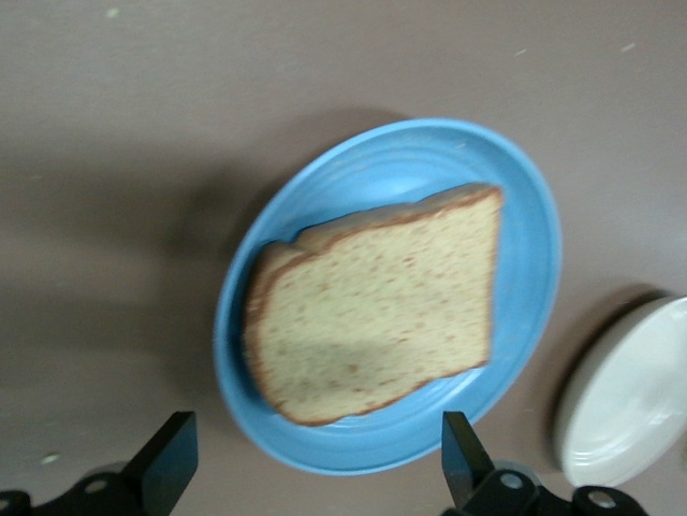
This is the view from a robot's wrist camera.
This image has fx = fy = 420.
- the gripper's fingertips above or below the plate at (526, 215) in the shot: below
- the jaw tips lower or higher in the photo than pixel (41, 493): higher
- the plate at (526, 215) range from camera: 23.9 cm
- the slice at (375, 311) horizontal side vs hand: right
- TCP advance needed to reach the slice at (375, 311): 3.9 cm
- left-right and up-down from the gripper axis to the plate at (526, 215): right: 11.3 cm, up: 8.3 cm
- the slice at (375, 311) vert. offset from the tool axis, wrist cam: up: 3.6 cm
